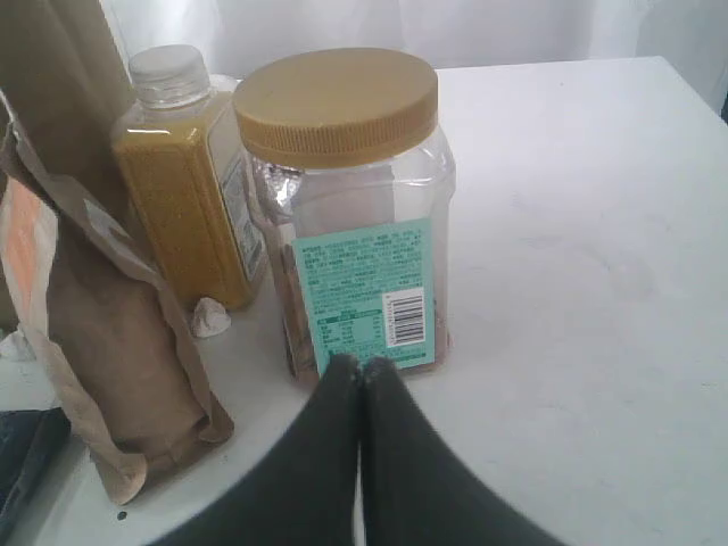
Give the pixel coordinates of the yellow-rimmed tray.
I don't see a yellow-rimmed tray.
If you measured straight from the upright big gold-lidded jar @ (348, 195) to point (55, 373) with a ruler, what would you get in cm? Reply in plain English.
The actual distance between the upright big gold-lidded jar @ (348, 195) and point (55, 373) is close to 13.6cm.
